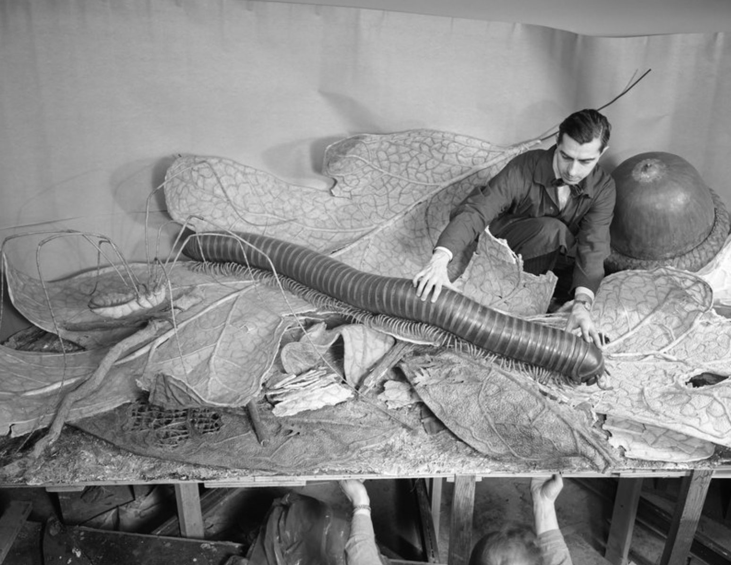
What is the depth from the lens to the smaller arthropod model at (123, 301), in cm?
263.1
